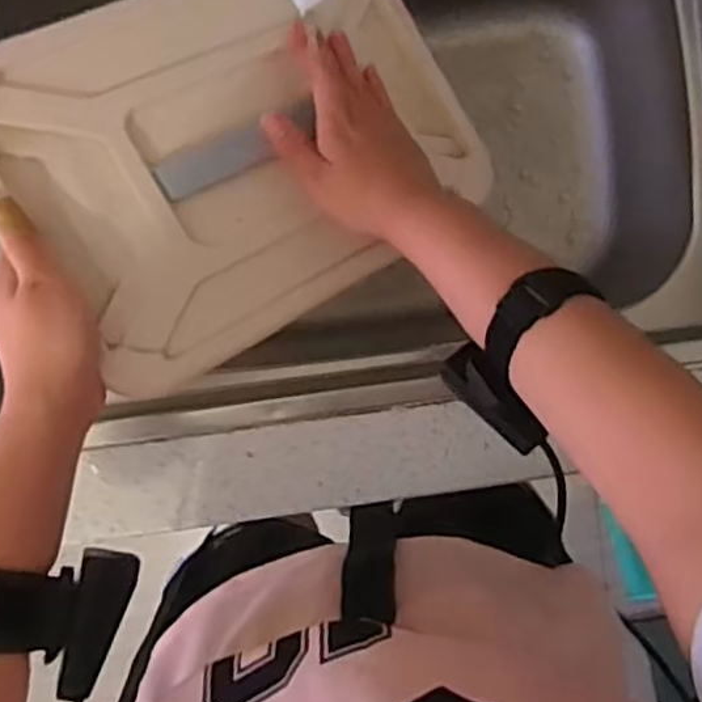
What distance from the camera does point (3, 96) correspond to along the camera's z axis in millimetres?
457

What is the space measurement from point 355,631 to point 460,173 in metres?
0.328

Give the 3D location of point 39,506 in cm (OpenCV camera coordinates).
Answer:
(-15.4, 7.6, 42.2)

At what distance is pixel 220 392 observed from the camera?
1.906ft

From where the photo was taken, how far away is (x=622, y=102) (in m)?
0.681

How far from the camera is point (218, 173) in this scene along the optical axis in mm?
498

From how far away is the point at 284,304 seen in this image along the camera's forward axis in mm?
496

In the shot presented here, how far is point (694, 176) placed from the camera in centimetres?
58.6

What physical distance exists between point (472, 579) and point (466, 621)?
51mm

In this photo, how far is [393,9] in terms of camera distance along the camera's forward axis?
0.553 meters

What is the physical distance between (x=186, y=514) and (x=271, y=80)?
0.304m

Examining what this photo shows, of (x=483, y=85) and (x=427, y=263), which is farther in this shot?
(x=483, y=85)

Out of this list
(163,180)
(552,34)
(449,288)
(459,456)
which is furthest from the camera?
(552,34)

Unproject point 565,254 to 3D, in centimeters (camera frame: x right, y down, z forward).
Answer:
(20.2, -9.1, 74.5)

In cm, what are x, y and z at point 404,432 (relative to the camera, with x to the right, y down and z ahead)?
(3.9, 5.8, 58.6)

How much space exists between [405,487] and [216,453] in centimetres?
13.6

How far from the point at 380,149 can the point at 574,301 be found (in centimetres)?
15.7

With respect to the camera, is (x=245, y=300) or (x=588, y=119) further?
(x=588, y=119)

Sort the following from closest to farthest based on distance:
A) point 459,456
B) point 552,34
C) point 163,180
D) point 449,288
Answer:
point 449,288
point 163,180
point 459,456
point 552,34

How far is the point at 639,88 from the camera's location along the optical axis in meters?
0.648

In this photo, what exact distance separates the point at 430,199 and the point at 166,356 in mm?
176

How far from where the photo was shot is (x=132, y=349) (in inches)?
18.56

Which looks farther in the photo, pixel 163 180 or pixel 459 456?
pixel 459 456
